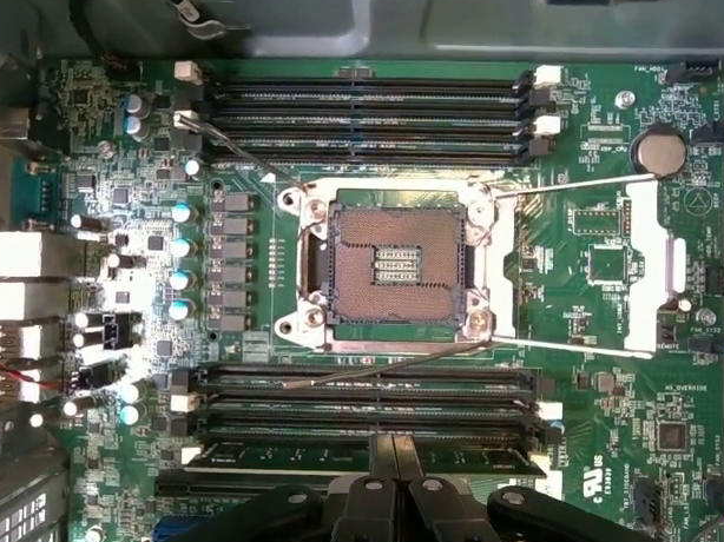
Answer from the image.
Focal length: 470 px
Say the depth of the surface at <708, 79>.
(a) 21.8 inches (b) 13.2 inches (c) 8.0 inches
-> c
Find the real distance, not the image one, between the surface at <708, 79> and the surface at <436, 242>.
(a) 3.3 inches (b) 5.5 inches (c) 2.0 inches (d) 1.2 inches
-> b
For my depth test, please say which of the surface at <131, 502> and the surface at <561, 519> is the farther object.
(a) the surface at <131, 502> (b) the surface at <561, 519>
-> a
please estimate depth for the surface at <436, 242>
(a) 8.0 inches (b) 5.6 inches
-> a
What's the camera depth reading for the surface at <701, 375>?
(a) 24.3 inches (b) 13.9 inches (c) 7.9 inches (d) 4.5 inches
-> c
